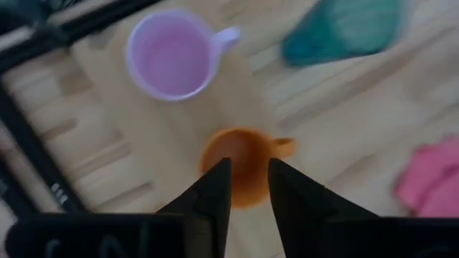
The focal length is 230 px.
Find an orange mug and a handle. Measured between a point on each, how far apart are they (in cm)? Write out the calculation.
Orange mug: pixel (239, 143), depth ≈ 26.6 cm
Handle: pixel (225, 39), depth ≈ 24.6 cm
Offset in the image plane ≈ 11.3 cm
Depth offset = 26.6 - 24.6 = 2.0 cm
Distance = √(offset in the image plane² + depth offset²) = √(11.3² + 2.0²) = 11.5 cm
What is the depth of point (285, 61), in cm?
38.3
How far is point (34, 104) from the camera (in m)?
0.332
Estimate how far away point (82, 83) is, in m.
0.340
